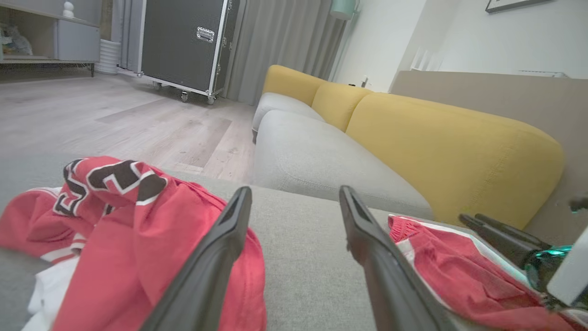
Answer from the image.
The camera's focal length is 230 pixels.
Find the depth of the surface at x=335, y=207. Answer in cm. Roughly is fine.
41 cm, roughly.
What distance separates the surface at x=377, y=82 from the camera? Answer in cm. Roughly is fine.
The depth is 202 cm.
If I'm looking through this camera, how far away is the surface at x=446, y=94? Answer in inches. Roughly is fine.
Roughly 50 in.
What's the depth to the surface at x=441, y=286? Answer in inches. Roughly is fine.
About 10 in from the camera.
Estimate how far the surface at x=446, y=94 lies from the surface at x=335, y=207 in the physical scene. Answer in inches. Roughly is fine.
The distance is about 50 in.
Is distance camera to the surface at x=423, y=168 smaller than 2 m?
Yes
